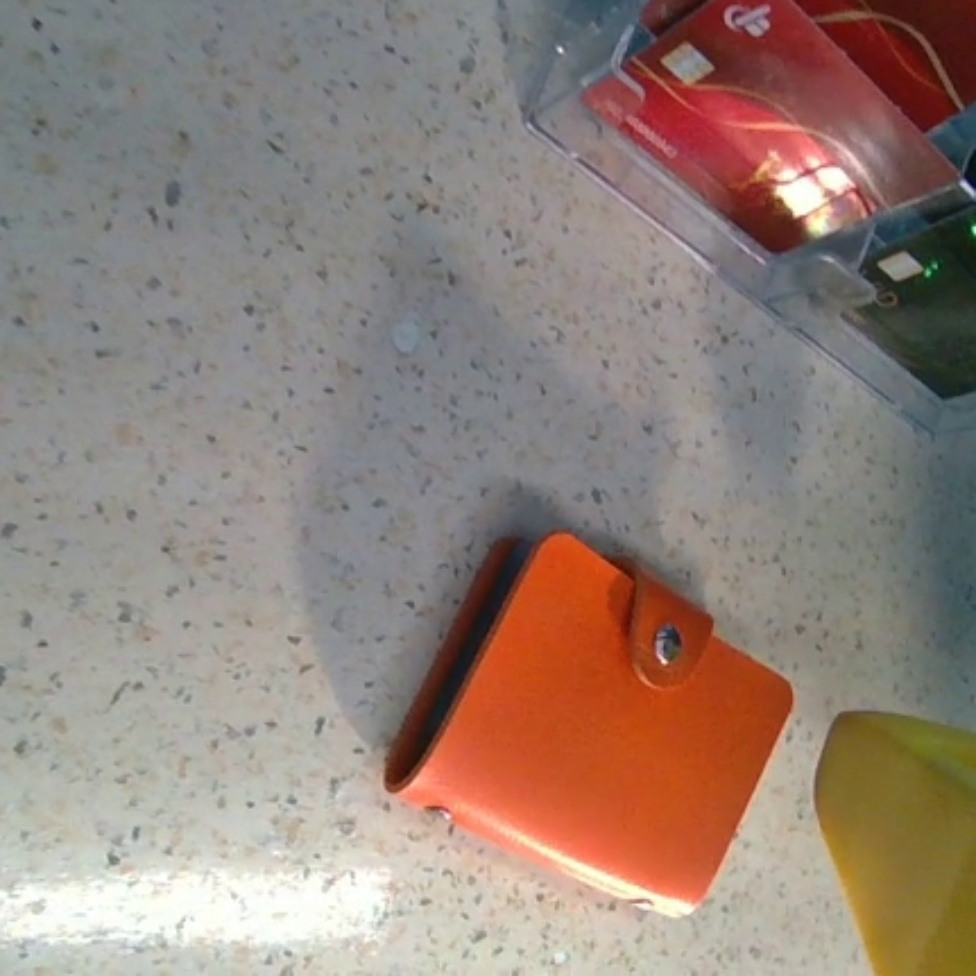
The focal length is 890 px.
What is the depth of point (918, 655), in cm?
31.2
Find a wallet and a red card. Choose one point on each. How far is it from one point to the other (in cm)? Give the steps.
Wallet: pixel (585, 728), depth ≈ 22.0 cm
Red card: pixel (741, 98), depth ≈ 22.1 cm
Gap in the image plane ≈ 16.3 cm
Depth gap = 22.1 - 22.0 = 0.1 cm
Distance = √(gap in the image plane² + depth gap²) = √(16.3² + 0.1²) = 16.3 cm
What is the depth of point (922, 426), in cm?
31.0
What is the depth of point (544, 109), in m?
0.233
